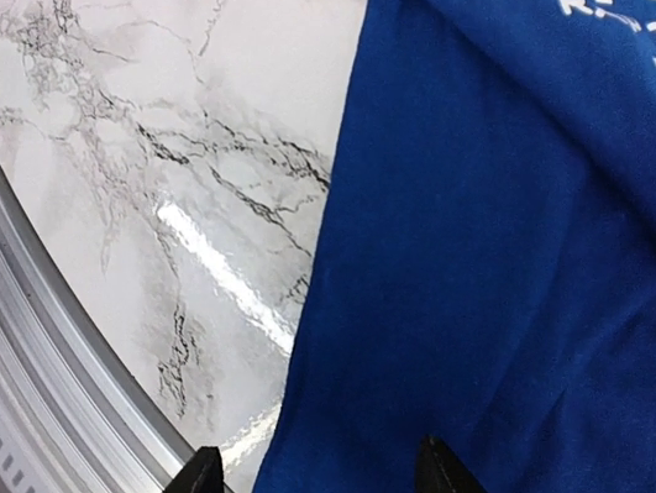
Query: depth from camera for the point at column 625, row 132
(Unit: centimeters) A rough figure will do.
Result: 10 cm
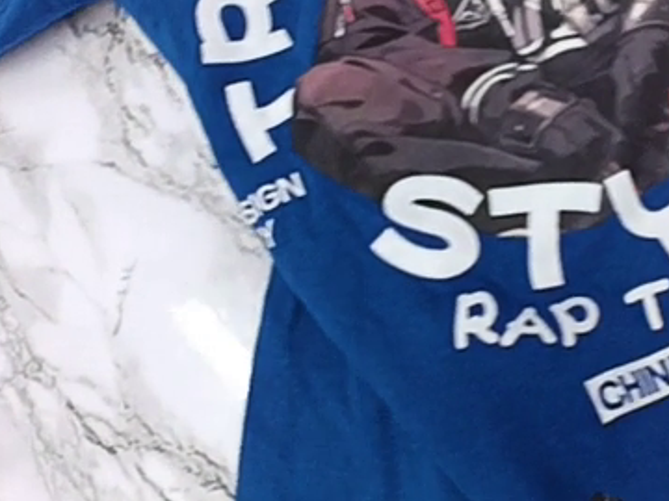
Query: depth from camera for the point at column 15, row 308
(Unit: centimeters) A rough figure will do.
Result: 25 cm
